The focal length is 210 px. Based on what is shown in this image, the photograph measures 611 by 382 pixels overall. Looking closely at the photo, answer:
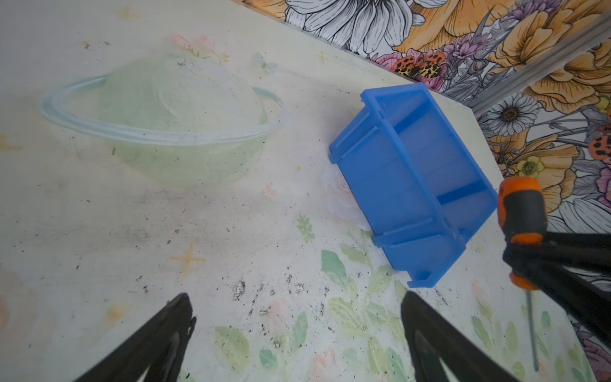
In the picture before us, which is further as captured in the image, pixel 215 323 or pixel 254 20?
pixel 254 20

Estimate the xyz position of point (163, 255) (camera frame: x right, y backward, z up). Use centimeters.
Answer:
(-13.0, -20.8, -6.5)

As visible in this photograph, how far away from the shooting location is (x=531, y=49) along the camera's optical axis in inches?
22.75

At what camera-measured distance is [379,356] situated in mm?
261

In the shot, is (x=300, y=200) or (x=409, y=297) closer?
(x=409, y=297)

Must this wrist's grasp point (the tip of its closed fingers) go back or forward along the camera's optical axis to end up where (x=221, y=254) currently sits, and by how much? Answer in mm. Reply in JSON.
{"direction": "forward", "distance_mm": 135}

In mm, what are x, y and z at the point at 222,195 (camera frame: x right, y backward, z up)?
(-89, -254, -13)

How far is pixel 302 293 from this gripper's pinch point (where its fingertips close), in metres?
0.170

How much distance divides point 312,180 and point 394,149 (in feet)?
0.389

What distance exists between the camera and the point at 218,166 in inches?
10.45

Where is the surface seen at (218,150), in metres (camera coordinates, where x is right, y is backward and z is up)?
(-0.101, -0.273, 0.040)

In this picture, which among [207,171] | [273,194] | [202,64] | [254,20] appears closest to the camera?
[207,171]

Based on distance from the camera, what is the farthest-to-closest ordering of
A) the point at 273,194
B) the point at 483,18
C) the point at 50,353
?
the point at 483,18, the point at 273,194, the point at 50,353

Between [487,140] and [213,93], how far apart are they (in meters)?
0.859

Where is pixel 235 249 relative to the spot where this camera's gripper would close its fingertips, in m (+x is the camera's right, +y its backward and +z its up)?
(-0.069, -0.143, -0.017)

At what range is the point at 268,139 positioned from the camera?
1.023 ft

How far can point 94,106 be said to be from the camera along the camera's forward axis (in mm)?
231

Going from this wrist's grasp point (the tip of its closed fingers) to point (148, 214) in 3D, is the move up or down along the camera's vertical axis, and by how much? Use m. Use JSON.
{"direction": "up", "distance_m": 0.023}

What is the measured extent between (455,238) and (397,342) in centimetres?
15.2

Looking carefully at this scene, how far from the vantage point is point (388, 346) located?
0.271 metres

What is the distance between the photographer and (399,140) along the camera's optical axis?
252mm

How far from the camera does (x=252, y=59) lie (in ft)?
1.178

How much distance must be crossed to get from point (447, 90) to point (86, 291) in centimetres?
90.8

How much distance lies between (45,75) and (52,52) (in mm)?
32

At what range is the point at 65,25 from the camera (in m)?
0.250

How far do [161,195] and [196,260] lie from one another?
0.074m

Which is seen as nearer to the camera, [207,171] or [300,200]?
[207,171]
